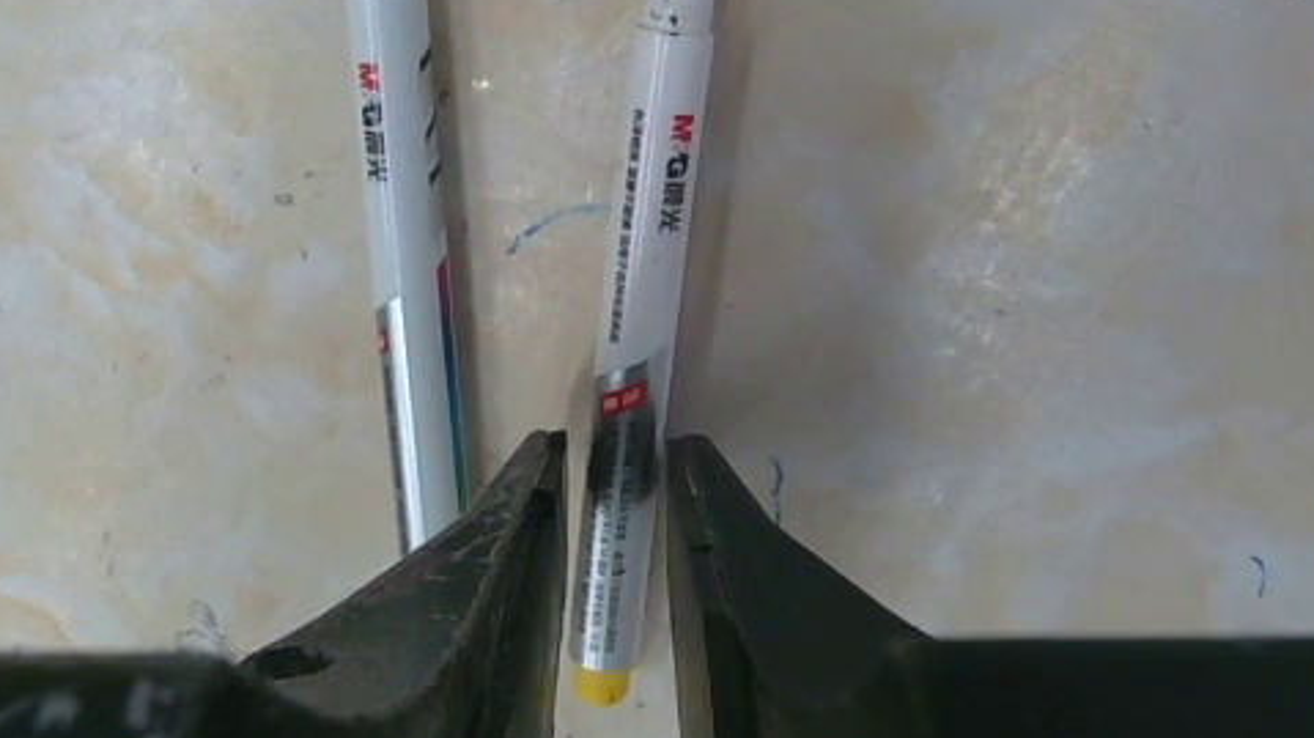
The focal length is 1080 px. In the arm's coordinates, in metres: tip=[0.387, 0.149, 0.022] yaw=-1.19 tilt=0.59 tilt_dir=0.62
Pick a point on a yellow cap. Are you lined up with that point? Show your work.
Yellow cap: pixel (602, 687)
Going straight down, the gripper lands at: (620, 445)
Offset right in the image ≈ -0.003 m
Offset up in the image ≈ -0.040 m
Image right, in the arm's axes = (cos(yaw), sin(yaw)) = (cos(-1.19), sin(-1.19)) = (0.372, -0.928)
Image up, in the arm's axes = (-sin(yaw), cos(yaw)) = (0.928, 0.372)
Move = offset right · image right + offset up · image up = -0.003 · (0.372, -0.928) + (-0.040) · (0.928, 0.372) = (-0.038, -0.012) m
Goal = tip + move = (0.387, 0.149) + (-0.038, -0.012) = (0.349, 0.137) m
Distance to move = √((-0.038)² + (-0.012)²) = 0.040 m
Lined up (within 0.02 m)? 0.040 ≥ 0.02, so no
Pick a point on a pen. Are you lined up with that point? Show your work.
Pen: pixel (676, 45)
Going straight down, the gripper lands at: (620, 445)
Offset right in the image ≈ 0.007 m
Offset up in the image ≈ 0.054 m
Image right, in the arm's axes = (cos(yaw), sin(yaw)) = (cos(-1.19), sin(-1.19)) = (0.372, -0.928)
Image up, in the arm's axes = (-sin(yaw), cos(yaw)) = (0.928, 0.372)
Move = offset right · image right + offset up · image up = 0.007 · (0.372, -0.928) + 0.054 · (0.928, 0.372) = (0.053, 0.014) m
Goal = tip + move = (0.387, 0.149) + (0.053, 0.014) = (0.440, 0.163) m
Distance to move = √(0.053² + 0.014²) = 0.055 m
Lined up (within 0.02 m)? 0.055 ≥ 0.02, so no
